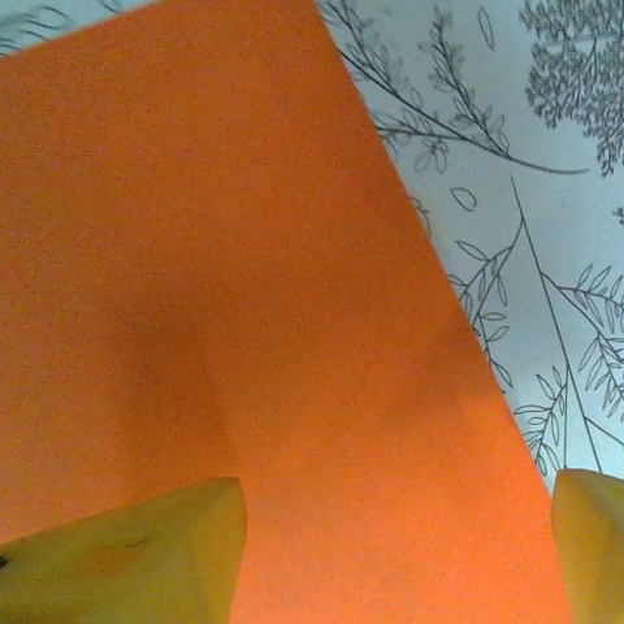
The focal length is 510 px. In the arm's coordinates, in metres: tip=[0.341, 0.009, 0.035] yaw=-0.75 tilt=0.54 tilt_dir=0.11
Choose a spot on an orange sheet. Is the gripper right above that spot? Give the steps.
Orange sheet: pixel (212, 295)
Going straight down, the gripper lands at: (365, 463)
Gap right in the image ≈ -0.030 m
Gap up in the image ≈ 0.039 m
Image right, in the arm's axes = (cos(yaw), sin(yaw)) = (cos(-0.75), sin(-0.75)) = (0.732, -0.682)
Image up, in the arm's axes = (-sin(yaw), cos(yaw)) = (0.682, 0.732)
Move = gap right × image right + gap up × image up = -0.030 × (0.732, -0.682) + 0.039 × (0.682, 0.732) = (0.005, 0.049) m
Goal = tip + move = (0.341, 0.009) + (0.005, 0.049) = (0.346, 0.058) m
Length of the move = √(0.005² + 0.049²) = 0.049 m
Lined up (within 0.02 m)? 0.049 ≥ 0.02, so no
